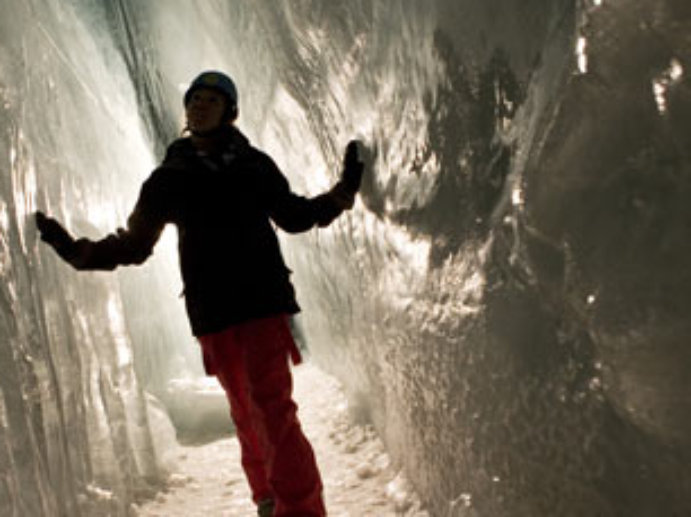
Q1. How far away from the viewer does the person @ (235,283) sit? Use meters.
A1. I'd say 3.13 m.

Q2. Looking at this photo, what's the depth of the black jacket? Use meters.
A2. The camera is 3.21 m from the black jacket.

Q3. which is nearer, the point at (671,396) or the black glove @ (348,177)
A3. Should be the point at (671,396).

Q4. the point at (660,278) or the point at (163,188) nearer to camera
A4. Closer: the point at (660,278)

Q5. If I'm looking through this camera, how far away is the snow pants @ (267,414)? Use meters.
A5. The snow pants @ (267,414) sits about 3.04 m away.

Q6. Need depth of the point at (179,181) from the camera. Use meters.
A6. Approximately 3.26 m.

